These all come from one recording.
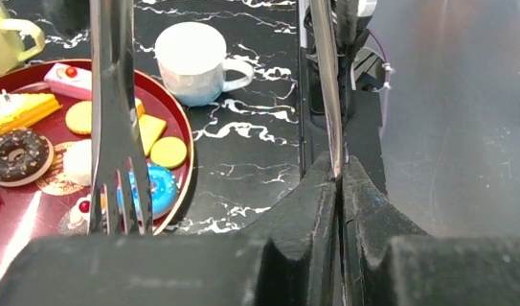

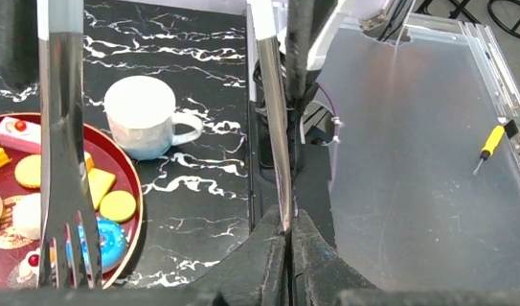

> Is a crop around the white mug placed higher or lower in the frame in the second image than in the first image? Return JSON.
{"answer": "lower"}
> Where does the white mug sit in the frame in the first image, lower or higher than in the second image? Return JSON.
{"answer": "higher"}
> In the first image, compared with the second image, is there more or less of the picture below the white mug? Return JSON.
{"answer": "more"}
